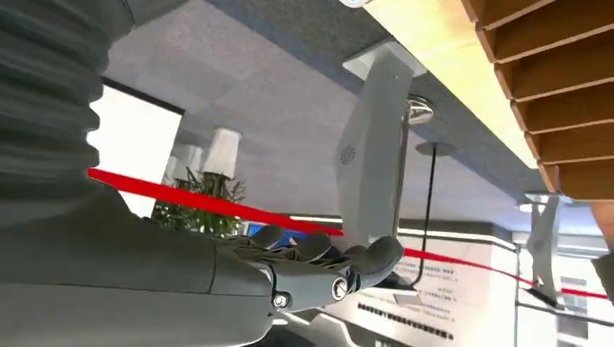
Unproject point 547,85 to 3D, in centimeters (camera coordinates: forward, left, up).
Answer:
(16.3, -12.6, 4.7)

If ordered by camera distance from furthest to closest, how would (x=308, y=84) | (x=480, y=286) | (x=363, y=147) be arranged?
(x=480, y=286) > (x=308, y=84) > (x=363, y=147)

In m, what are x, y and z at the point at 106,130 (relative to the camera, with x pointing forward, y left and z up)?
(2.385, 1.541, 0.346)

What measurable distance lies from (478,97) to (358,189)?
3.048 feet

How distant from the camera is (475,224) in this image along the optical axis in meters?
4.815

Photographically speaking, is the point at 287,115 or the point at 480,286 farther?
the point at 480,286

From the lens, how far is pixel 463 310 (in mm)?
4544

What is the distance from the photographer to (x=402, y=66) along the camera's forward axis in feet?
4.689

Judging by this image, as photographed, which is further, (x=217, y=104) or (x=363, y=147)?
(x=217, y=104)

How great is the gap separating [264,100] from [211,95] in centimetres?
42.2

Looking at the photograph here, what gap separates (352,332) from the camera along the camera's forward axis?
5932 millimetres

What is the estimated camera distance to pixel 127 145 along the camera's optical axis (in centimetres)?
246.5

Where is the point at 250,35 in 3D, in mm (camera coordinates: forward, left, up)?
(1532, 282, 687)

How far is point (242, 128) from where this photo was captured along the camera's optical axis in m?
2.824

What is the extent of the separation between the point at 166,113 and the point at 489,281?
15.276ft

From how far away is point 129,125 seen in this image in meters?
2.468

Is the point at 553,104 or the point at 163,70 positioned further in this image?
the point at 163,70

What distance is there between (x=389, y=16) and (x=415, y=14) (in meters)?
0.022

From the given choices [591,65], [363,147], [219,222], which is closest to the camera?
[591,65]

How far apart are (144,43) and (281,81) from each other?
0.803m

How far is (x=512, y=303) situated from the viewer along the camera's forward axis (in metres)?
4.746

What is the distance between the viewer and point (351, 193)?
4.280 feet

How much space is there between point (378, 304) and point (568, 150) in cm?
610.5
